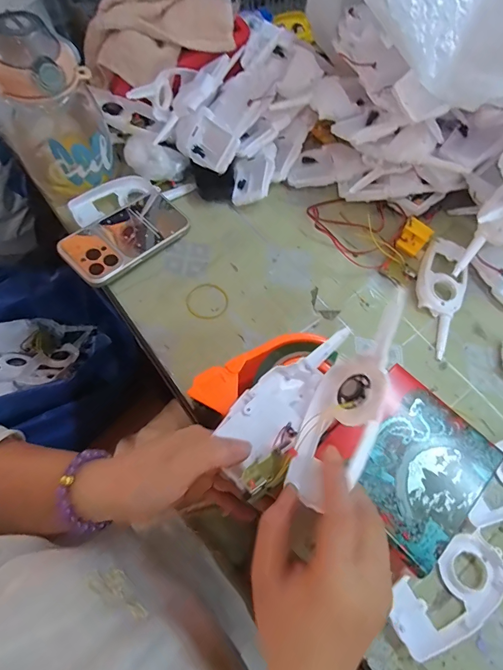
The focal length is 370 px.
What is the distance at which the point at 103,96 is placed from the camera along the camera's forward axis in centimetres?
50.8

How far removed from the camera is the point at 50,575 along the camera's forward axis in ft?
0.792

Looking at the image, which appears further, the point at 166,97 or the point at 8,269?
the point at 8,269

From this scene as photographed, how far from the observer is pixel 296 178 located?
52.1 cm

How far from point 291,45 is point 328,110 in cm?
12.7

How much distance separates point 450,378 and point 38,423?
0.541 m

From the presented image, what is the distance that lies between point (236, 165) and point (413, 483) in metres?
0.445

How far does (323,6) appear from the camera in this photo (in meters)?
0.454

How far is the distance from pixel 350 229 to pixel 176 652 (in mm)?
472

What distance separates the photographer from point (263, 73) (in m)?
0.501

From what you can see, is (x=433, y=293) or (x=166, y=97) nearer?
(x=433, y=293)

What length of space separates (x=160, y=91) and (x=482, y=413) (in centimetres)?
54.4

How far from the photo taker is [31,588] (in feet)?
0.737

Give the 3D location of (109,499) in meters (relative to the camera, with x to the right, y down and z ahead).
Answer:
(-0.096, 0.111, 0.257)

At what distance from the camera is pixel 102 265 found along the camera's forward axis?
16.87 inches

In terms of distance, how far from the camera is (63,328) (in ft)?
2.187

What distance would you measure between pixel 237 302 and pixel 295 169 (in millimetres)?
228

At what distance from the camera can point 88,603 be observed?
241 millimetres

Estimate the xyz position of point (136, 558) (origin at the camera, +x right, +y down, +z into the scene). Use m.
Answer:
(-0.097, 0.191, 0.323)

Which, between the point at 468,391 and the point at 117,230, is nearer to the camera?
the point at 468,391

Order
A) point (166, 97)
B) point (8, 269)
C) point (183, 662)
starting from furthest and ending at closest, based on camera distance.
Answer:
point (8, 269)
point (166, 97)
point (183, 662)

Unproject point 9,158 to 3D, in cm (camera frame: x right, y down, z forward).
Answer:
(-36.6, -26.8, 57.3)

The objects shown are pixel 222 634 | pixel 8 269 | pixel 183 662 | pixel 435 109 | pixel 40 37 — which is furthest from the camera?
pixel 8 269
